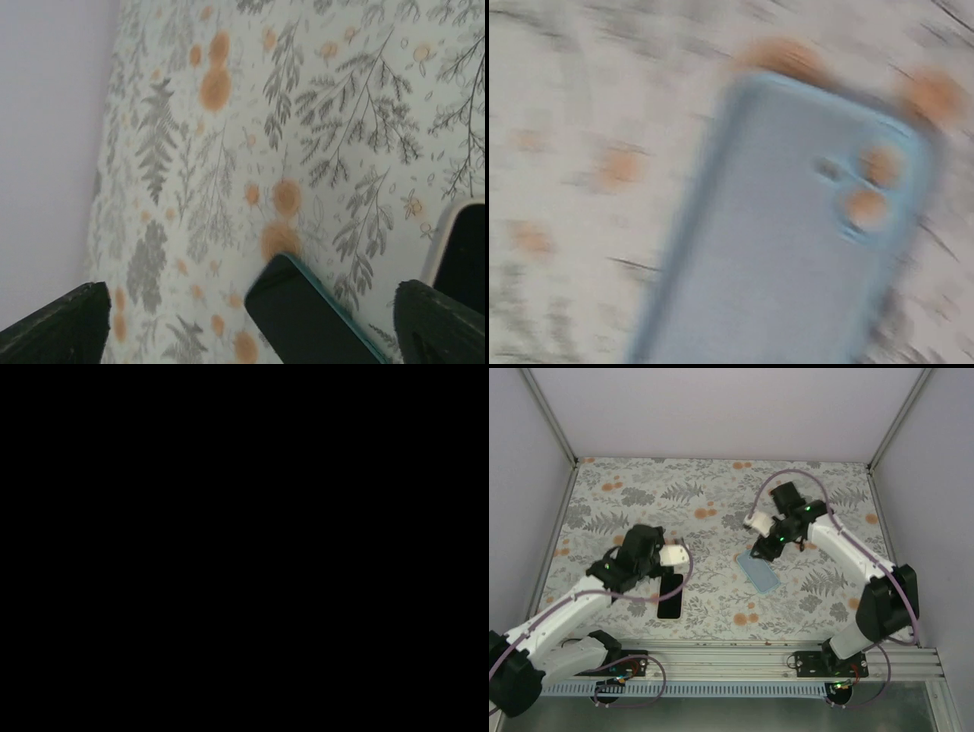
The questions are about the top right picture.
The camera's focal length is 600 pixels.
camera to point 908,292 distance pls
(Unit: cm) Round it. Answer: ~20 cm
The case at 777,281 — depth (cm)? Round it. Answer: ~22 cm
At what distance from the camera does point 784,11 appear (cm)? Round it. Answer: ~22 cm
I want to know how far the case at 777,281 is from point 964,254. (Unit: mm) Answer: ~68 mm
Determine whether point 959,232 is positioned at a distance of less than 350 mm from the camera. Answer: yes
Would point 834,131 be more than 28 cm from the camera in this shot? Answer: no
